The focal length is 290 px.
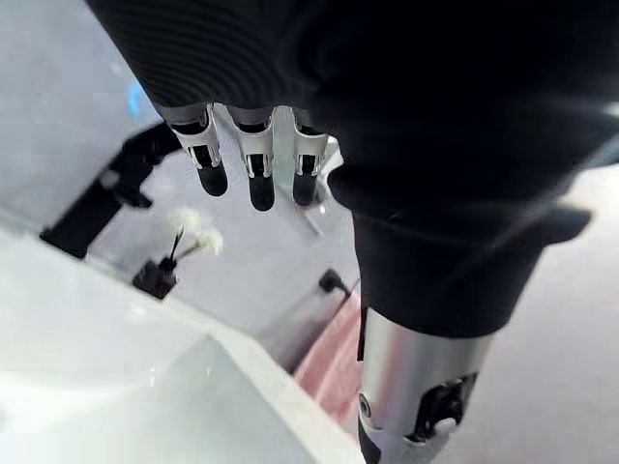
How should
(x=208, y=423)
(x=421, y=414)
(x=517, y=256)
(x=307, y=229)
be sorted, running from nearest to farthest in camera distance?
(x=517, y=256) < (x=421, y=414) < (x=208, y=423) < (x=307, y=229)

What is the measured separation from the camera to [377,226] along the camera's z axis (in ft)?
0.213

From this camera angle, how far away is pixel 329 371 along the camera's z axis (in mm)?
772

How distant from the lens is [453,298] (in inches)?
2.42

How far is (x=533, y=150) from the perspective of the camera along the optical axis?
48 mm

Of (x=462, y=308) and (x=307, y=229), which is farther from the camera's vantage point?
(x=307, y=229)

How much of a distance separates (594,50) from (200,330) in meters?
0.498

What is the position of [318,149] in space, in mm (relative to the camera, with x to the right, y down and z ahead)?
(1, -54, 172)

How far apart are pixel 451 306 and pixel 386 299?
0.015m

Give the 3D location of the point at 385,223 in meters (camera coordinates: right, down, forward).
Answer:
(0.015, -0.004, 0.063)

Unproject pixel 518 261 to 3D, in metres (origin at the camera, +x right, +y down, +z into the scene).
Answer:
(0.039, 0.004, 0.056)

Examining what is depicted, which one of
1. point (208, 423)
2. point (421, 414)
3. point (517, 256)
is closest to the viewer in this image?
point (517, 256)

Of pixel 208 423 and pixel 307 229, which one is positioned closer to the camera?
pixel 208 423

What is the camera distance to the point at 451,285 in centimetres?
6.0

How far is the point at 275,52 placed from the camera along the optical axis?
6.7cm

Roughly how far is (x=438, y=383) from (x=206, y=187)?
0.535 ft

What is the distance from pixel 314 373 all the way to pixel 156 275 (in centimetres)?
49.5

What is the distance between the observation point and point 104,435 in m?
0.306

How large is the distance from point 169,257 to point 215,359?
18.4cm

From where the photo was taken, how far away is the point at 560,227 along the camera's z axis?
56mm

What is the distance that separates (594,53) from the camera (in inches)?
1.65

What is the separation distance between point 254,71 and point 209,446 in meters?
0.391

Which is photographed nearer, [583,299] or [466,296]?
[466,296]
